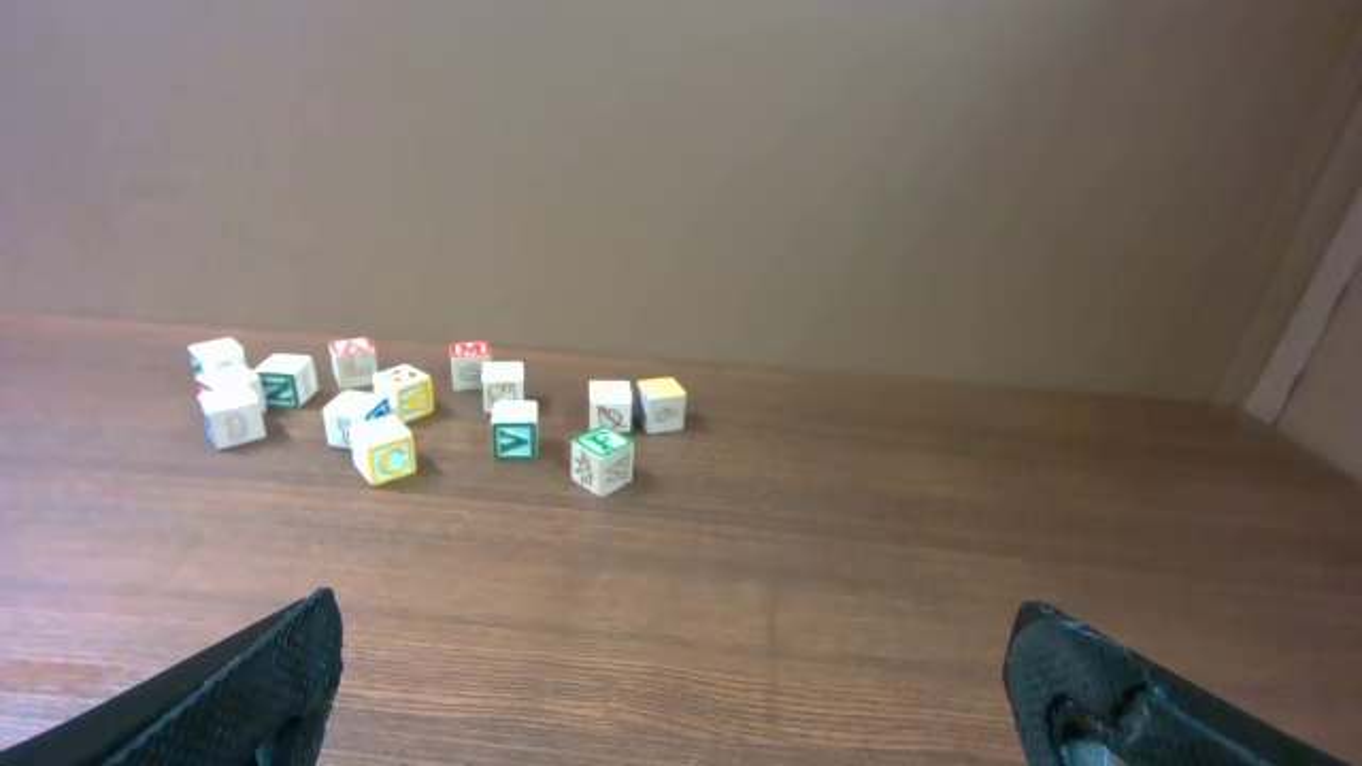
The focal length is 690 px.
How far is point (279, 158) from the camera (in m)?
0.570
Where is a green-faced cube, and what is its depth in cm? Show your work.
Position in the image: (513, 411)
Endpoints: (515, 401), (515, 458)
Span in pixels = 458 - 401 = 57 px
Physical span ≈ 3.9 cm
Depth = focal length · physical span / span in pixels = 690 · 3.9 / 57 = 47.2 cm
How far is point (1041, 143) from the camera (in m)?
0.557
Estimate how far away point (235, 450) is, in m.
0.454
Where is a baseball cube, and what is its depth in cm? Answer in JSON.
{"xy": [471, 352], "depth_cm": 55.4}
